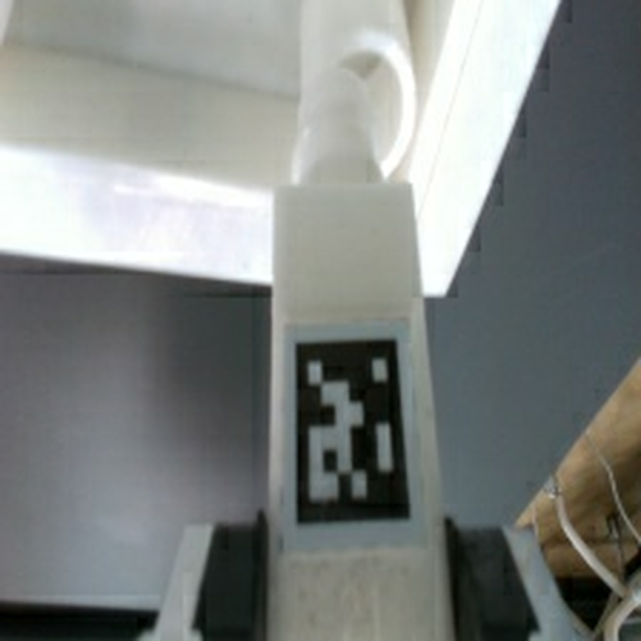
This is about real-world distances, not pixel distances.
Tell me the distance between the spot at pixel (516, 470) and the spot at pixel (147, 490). 0.251m
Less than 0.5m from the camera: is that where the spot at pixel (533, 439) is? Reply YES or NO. YES
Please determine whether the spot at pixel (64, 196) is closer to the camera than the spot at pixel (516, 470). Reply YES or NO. YES
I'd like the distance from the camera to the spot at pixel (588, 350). 0.253m
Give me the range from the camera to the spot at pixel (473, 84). 0.129m
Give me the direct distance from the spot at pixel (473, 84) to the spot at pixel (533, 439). 0.211m
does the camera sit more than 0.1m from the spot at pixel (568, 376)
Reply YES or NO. YES
